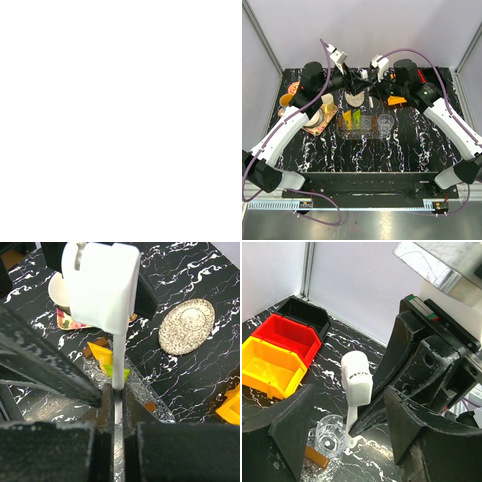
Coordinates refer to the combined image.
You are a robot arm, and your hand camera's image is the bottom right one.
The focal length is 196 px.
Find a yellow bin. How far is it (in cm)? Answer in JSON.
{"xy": [265, 367], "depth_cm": 58.6}
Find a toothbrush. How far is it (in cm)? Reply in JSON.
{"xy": [357, 384], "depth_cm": 10.5}
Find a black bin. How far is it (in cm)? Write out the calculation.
Pixel: (308, 314)
Edges: (285, 303), (329, 329)
Apparent span = √((329 − 285)² + (329 − 303)²) = 51 px
Real span ≈ 18.3 cm
Distance = focal length × real span ÷ apparent span = 196 × 18.3 ÷ 51 = 70.3 cm
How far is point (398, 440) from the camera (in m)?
0.104
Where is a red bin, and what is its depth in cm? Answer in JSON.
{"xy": [288, 334], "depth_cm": 66.6}
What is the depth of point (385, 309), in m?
0.780
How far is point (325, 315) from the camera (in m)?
0.725
